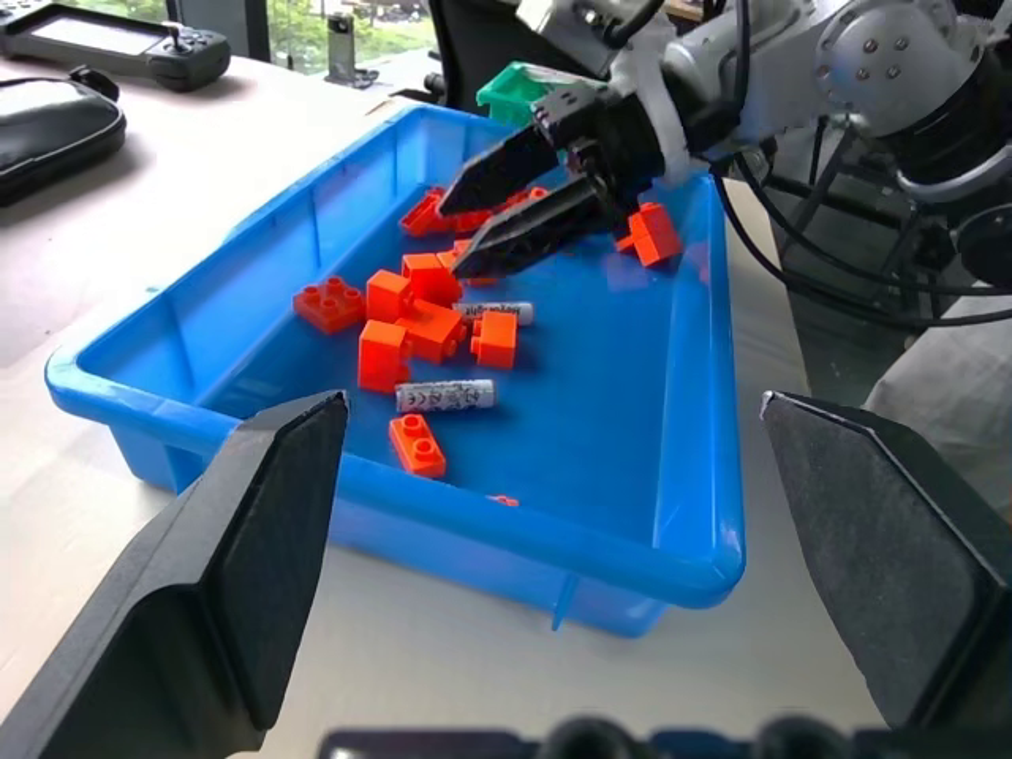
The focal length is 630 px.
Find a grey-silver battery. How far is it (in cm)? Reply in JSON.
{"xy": [465, 394], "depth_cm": 28.5}
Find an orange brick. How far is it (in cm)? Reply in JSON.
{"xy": [419, 454], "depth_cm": 25.3}
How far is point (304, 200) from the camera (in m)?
0.323
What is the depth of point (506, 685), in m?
0.204
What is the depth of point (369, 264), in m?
0.376
